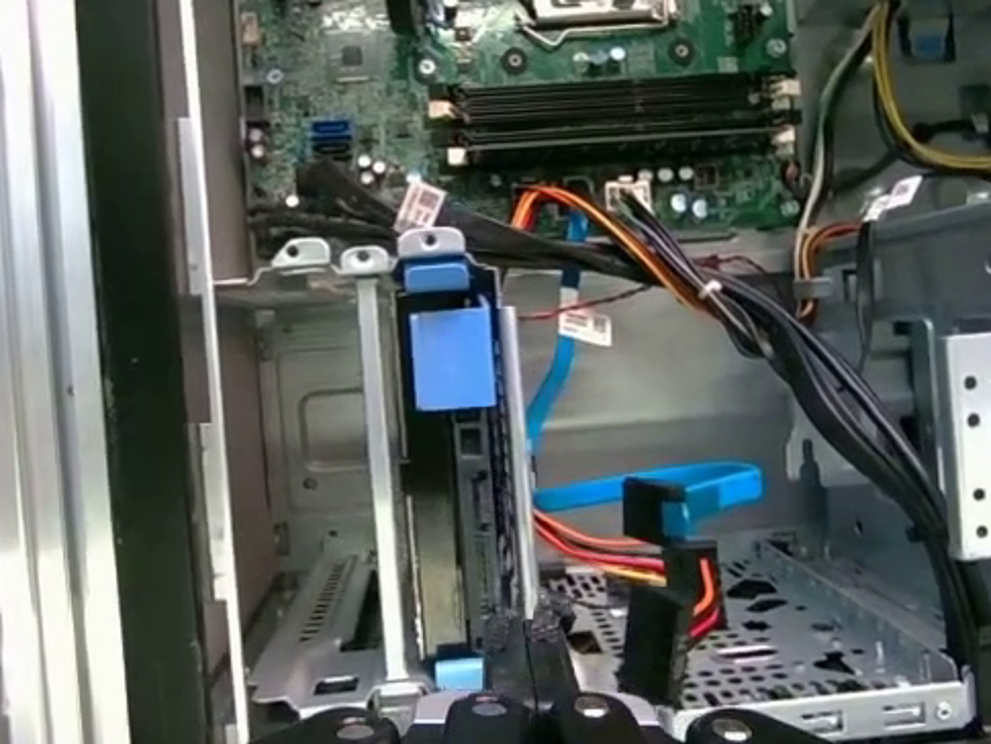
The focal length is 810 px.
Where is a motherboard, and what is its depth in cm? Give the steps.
Location: (483, 17)
Endpoints: (238, 33), (789, 33)
Apparent size = 789 - 238 = 551 px
True size ≈ 24.4 cm
Distance = focal length × true size / apparent size = 810 × 24.4 / 551 = 35.9 cm
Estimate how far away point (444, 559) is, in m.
0.22
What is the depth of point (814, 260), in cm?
34.2
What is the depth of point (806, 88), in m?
0.37
